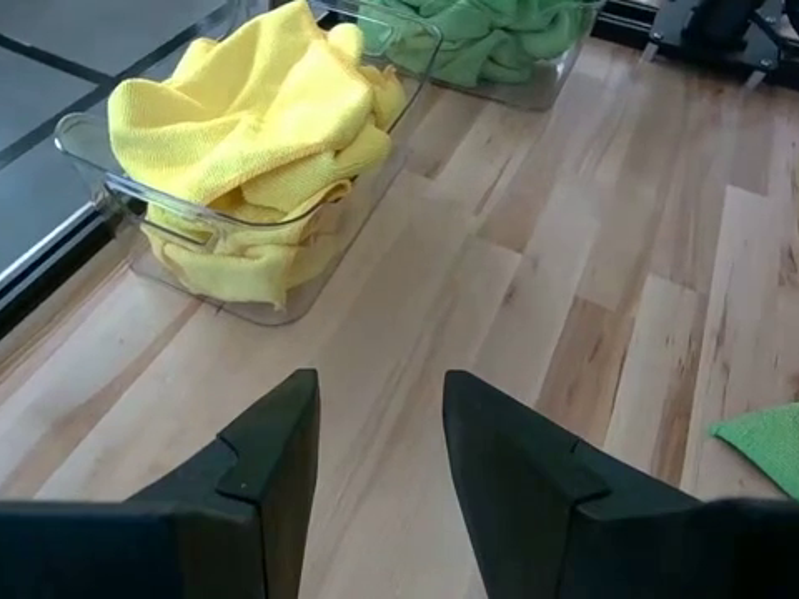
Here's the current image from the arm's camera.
Input: Using the camera on the wrist, should the hand be nudged up or down to point right at the green towel seen at (798, 438)?
Output: Down
Input: Quick check: fingertips to the green towel seen at (798, 438), along the approach axis, how far?
Output: 16.8 centimeters
Input: In this wrist-cam shot, is the green towel seen at (798, 438) right of the fingers? (Y/N)
Output: Y
